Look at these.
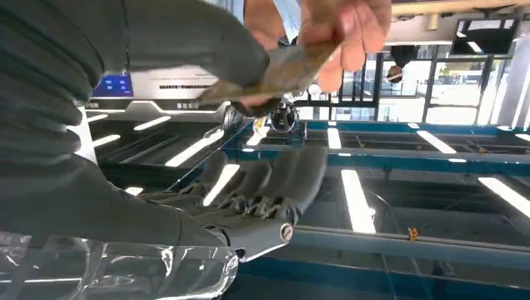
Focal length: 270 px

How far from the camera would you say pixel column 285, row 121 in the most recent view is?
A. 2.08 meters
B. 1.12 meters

A

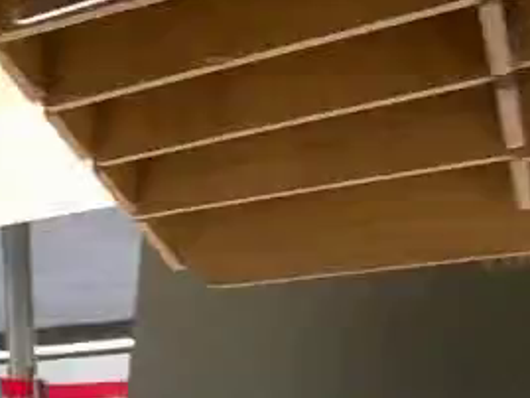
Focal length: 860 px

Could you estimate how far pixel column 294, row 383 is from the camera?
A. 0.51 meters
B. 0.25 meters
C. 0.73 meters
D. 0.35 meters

D

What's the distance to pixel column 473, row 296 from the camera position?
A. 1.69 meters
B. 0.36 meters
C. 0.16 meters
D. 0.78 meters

B

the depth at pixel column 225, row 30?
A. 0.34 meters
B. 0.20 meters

B

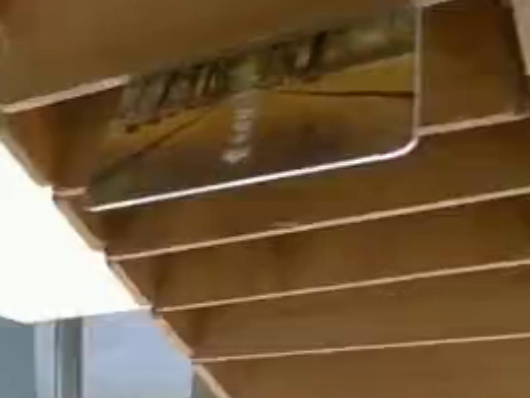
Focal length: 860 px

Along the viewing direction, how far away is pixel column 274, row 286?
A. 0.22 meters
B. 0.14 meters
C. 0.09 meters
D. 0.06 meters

A

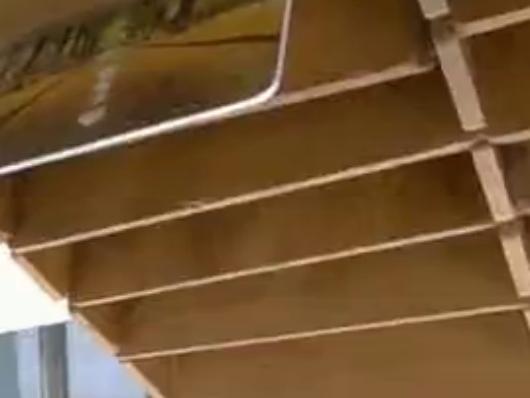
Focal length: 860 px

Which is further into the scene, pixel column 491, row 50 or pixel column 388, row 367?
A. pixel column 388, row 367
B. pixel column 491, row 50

A

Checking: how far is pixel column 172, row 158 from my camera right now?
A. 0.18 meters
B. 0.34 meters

A

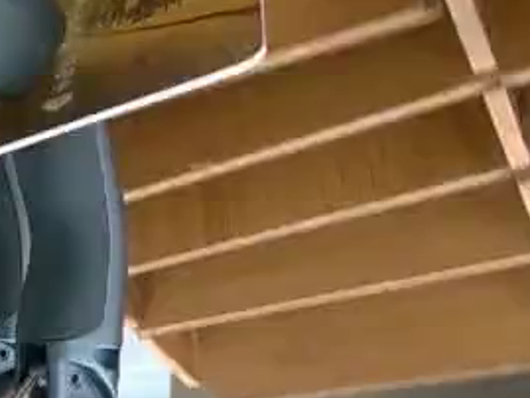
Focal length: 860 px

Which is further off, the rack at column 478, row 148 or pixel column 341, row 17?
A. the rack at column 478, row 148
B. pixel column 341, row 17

A

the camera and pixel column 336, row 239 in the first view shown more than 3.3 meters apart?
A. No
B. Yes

A

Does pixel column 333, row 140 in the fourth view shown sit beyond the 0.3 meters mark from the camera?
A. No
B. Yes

A

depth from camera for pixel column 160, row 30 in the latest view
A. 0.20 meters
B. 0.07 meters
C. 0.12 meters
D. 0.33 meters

C

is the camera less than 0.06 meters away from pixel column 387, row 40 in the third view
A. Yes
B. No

B

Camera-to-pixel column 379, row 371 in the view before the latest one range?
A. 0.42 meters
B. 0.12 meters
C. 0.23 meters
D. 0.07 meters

C

